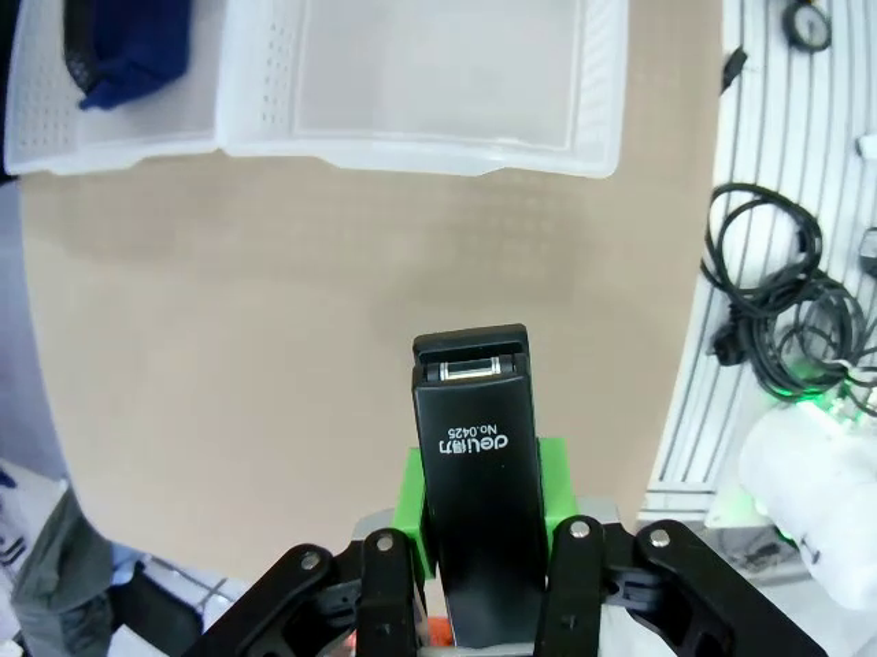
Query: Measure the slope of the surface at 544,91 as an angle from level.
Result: 2 deg
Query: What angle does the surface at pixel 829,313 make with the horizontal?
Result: 12 deg
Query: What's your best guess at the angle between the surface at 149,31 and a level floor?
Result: 69 deg
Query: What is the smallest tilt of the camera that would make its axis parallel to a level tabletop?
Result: 71 deg
